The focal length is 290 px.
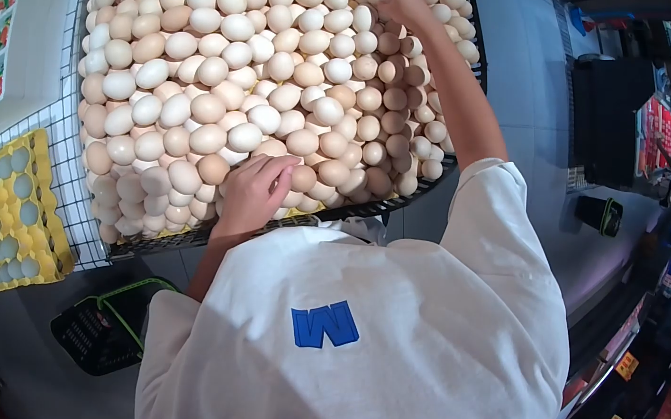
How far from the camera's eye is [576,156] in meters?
1.938

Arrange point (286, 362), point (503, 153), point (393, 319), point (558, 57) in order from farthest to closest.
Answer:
1. point (558, 57)
2. point (503, 153)
3. point (393, 319)
4. point (286, 362)

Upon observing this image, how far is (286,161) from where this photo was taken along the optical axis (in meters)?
0.353

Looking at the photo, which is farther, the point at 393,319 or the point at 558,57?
the point at 558,57

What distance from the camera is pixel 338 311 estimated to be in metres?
0.245

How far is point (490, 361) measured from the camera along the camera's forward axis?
0.161m

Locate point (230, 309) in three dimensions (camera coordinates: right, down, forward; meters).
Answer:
(-0.092, 0.086, 0.231)

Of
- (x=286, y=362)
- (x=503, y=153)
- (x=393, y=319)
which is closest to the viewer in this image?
(x=286, y=362)

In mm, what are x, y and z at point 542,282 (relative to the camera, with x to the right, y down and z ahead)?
(174, 59, 193)

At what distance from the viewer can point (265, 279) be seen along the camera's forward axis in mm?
272

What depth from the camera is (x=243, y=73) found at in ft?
1.285

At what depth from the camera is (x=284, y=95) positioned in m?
0.429

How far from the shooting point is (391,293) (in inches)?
9.83

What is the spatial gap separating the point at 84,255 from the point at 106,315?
2.741ft

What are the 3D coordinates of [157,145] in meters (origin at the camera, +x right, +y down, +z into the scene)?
(-0.243, -0.090, 0.338)

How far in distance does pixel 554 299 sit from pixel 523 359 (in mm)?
65

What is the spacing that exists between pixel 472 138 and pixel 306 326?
0.941ft

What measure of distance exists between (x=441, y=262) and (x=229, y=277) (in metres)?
0.198

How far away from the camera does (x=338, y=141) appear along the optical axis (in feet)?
1.419

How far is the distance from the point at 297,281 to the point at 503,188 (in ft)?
0.779

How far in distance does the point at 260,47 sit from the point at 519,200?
0.409 meters

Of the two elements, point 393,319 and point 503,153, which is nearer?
point 393,319

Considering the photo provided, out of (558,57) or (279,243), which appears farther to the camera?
(558,57)
